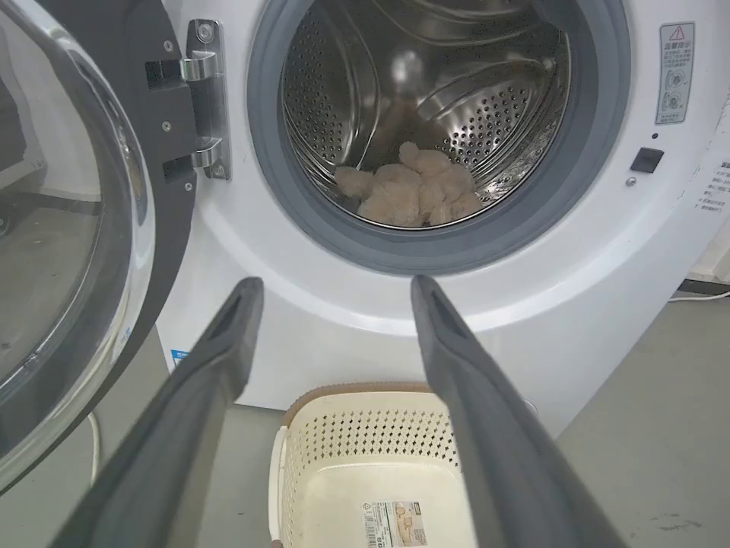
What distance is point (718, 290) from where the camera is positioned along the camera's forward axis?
1.030m

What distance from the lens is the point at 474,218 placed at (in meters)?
0.460

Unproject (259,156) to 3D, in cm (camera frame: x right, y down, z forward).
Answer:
(-10.6, -11.6, 35.9)

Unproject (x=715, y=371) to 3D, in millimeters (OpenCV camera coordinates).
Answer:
(774, 216, 821)

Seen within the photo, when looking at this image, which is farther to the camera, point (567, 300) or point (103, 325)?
point (567, 300)

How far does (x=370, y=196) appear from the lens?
2.047ft

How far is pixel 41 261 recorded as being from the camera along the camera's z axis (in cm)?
24.7

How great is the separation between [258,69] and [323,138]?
39.4cm

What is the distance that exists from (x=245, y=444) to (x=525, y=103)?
750 millimetres

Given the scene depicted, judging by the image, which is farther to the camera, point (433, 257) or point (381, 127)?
point (381, 127)

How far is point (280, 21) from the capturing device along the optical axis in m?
0.291

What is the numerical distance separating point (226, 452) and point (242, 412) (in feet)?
0.212

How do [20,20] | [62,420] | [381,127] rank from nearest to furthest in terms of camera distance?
[20,20] → [62,420] → [381,127]

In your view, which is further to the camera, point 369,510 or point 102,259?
point 369,510

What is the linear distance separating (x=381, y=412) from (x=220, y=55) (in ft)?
1.520

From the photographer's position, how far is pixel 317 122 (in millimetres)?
679

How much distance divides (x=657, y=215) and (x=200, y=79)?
441 millimetres

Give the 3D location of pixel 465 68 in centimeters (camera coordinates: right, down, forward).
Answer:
(17.3, -35.8, 63.6)

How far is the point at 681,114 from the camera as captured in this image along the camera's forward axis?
31.9 centimetres

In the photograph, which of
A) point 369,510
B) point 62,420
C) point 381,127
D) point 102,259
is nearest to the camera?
point 62,420

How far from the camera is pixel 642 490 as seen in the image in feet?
1.942

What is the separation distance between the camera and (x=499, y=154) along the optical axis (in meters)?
0.703

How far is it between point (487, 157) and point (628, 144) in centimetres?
38.5
